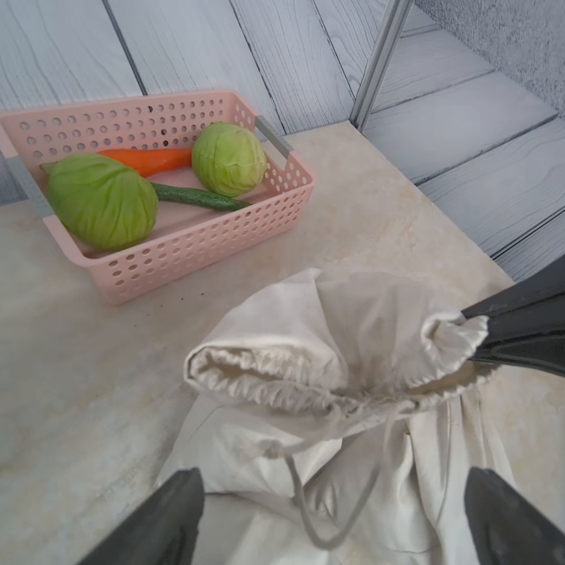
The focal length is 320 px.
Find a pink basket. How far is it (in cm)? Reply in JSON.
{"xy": [196, 236], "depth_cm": 33.5}
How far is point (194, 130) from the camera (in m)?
0.452
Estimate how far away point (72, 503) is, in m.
0.249
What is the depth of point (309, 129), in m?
0.652
